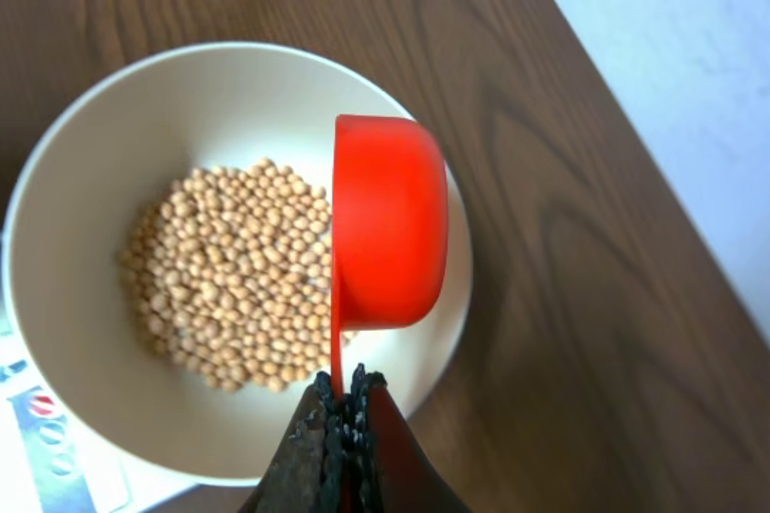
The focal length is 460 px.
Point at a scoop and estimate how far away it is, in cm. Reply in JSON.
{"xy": [388, 163], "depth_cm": 10.8}
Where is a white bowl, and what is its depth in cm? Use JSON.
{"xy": [224, 104], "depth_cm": 21.0}
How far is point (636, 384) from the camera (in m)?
0.294
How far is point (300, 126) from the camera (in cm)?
22.2
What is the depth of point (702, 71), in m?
0.298
